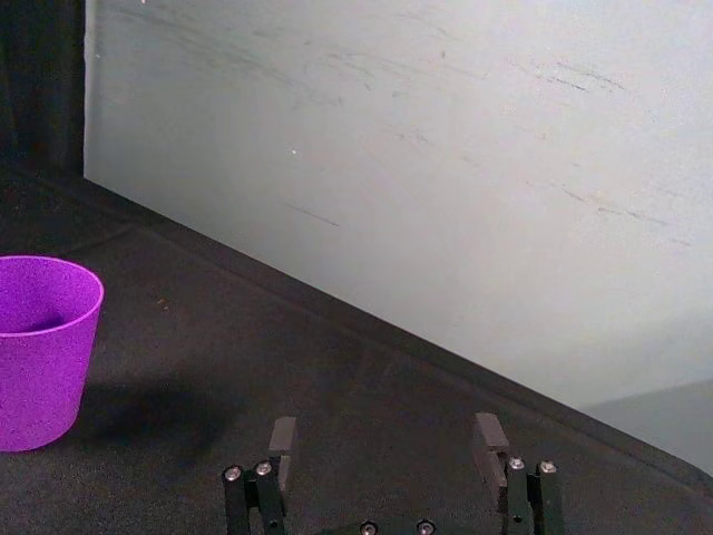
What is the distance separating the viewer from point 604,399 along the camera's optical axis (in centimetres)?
71.0

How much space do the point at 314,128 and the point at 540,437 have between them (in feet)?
1.774

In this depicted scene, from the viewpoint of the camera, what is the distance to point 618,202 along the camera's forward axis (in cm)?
59.9

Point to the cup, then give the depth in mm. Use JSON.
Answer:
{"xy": [39, 347], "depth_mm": 178}

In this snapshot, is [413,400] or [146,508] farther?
[413,400]

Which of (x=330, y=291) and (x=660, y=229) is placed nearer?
(x=660, y=229)

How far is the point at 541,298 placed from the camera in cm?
68.0

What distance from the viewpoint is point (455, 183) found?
2.160 ft

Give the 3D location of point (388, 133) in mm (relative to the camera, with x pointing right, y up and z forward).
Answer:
(49, 204, 663)

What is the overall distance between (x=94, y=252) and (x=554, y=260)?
0.592 meters

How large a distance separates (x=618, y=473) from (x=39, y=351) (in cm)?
39.7

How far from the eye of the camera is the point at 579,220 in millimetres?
623

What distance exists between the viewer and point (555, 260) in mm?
653

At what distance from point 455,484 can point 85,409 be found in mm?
237

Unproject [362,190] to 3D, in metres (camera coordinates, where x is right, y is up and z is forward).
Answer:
(0.011, 0.126, 0.707)

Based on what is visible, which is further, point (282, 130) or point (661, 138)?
point (282, 130)

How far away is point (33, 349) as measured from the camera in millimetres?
178

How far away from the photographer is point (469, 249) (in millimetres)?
687
